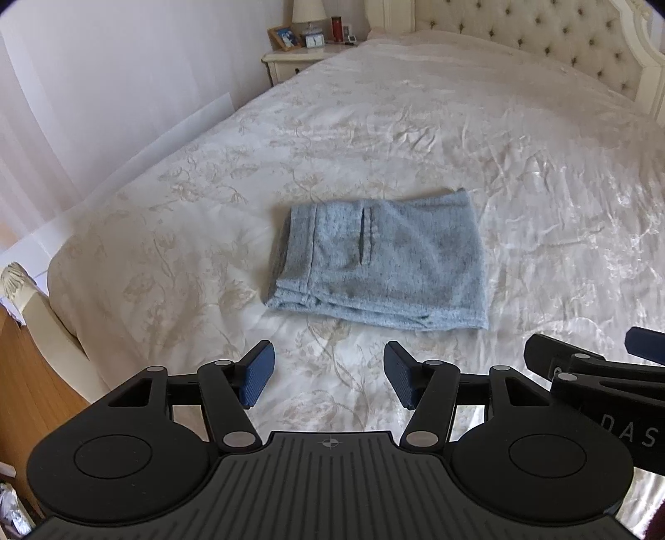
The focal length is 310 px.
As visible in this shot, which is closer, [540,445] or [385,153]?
[540,445]

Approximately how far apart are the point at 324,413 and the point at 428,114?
69.2 centimetres

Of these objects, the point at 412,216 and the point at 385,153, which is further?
the point at 385,153

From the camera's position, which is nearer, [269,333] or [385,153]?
[269,333]

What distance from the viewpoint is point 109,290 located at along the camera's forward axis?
385mm

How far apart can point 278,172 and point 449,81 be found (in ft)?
2.28

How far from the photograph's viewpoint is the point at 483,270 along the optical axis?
34.2cm

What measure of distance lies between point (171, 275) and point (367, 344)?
11.26 inches

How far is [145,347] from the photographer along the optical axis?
33.9 centimetres

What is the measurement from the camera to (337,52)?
138.3 cm

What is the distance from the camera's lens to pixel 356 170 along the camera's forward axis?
1.717ft

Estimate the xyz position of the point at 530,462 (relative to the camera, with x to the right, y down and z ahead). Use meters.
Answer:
(0.042, 0.039, 0.047)

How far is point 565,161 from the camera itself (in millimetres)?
538

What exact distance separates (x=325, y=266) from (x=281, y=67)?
1.78 meters

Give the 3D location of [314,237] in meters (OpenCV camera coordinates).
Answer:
(-0.020, -0.054, 0.388)

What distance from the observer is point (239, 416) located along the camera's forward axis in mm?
71

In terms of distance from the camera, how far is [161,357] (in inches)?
13.10

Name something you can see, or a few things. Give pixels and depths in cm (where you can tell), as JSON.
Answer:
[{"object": "bed", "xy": [498, 175], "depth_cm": 51.0}, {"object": "red cylinder", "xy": [336, 28], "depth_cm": 149.1}, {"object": "lamp", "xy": [307, 13]}]
